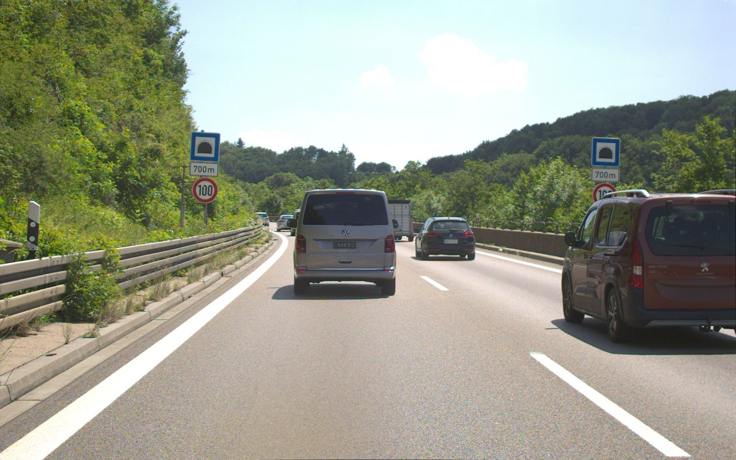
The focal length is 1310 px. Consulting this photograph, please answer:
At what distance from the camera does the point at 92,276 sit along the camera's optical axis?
53.9ft

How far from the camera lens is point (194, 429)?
9.12m

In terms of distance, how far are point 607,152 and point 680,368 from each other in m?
26.0

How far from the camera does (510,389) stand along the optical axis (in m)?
11.4

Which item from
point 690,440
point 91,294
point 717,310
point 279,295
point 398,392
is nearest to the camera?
point 690,440

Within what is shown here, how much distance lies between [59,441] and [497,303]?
13998 millimetres

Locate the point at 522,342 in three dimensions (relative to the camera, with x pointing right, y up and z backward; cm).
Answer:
(183, -136, -1534)

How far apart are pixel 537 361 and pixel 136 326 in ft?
17.5

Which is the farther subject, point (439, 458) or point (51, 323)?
point (51, 323)

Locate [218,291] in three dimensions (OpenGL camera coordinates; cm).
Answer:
(-274, -123, -2439)

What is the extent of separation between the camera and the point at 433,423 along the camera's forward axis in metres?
9.52

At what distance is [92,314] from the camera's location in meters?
16.3

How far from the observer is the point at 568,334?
54.2ft

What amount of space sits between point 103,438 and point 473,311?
12.0m

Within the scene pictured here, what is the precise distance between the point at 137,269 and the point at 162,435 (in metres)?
12.1

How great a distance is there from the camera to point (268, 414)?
9.76 metres

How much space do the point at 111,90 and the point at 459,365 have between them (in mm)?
39048

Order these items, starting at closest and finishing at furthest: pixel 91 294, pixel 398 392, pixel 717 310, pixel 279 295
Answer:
pixel 398 392, pixel 717 310, pixel 91 294, pixel 279 295

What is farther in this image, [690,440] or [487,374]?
[487,374]

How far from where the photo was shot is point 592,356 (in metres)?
14.1

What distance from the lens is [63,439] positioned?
8663mm

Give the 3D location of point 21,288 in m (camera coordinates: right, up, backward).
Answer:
(-3.56, -0.65, -13.58)

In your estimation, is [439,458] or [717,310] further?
[717,310]
